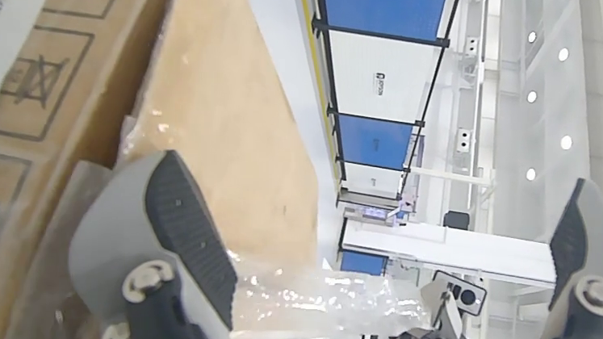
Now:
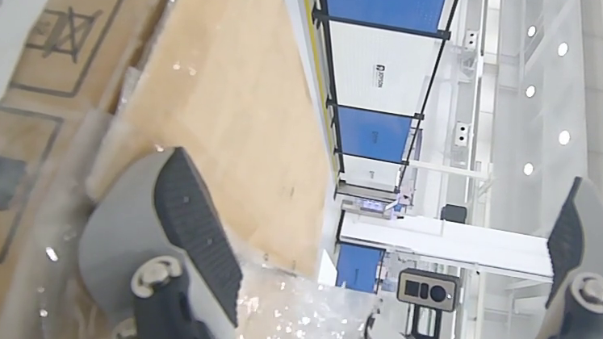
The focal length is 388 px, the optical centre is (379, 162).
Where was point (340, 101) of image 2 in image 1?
[340, 109]
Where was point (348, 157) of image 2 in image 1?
[349, 165]
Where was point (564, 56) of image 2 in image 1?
[565, 61]
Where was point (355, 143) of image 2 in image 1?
[356, 150]
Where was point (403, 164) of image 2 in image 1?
[405, 171]
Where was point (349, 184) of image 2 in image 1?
[351, 191]
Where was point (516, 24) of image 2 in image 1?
[516, 30]
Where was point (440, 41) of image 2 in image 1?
[439, 48]
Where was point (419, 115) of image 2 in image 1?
[420, 122]
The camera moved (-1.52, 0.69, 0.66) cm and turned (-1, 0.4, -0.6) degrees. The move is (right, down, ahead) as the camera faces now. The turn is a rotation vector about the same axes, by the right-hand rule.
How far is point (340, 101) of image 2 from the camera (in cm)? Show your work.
Same point in image 1: (340, 109)
Lens distortion: small
With the camera's turn undone = (340, 109) rotated by (1, -0.4, 0.6) degrees = (338, 102)
Parallax in x = 338 - 340 = -2 px, too small to triangulate
Depth by eye: about 423.1 cm
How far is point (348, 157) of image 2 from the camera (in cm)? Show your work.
Same point in image 1: (349, 165)
Lens distortion: small
With the camera's turn undone = (349, 165) rotated by (1, -0.4, 0.6) degrees = (346, 158)
Parallax in x = 346 - 348 = -2 px, too small to triangulate
Depth by eye: about 547.1 cm
